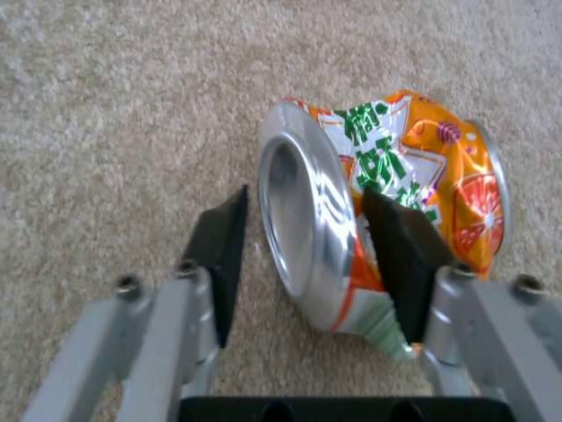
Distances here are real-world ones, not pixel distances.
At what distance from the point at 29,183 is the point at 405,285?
0.150 m

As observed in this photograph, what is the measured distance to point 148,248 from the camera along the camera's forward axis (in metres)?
0.121

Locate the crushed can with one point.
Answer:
[338,221]

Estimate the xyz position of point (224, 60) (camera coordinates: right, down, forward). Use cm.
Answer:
(-3.4, -6.6, 16.8)

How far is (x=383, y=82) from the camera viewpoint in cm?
19.2

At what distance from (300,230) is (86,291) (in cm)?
8.5

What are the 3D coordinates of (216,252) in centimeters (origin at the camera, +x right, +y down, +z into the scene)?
(-2.0, 0.9, 8.5)

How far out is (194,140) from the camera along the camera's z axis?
145 millimetres

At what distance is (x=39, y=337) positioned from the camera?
0.336 feet

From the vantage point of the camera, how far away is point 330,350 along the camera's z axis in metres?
0.123

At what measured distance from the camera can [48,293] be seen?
10.8 centimetres

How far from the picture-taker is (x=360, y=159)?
0.430ft

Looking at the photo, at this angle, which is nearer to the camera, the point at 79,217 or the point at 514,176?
the point at 79,217

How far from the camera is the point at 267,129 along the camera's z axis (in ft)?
0.400

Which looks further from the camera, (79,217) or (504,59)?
(504,59)

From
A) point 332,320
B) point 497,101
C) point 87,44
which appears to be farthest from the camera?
point 497,101

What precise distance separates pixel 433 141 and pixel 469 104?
4.03 inches

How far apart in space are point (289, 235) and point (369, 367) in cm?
5.7
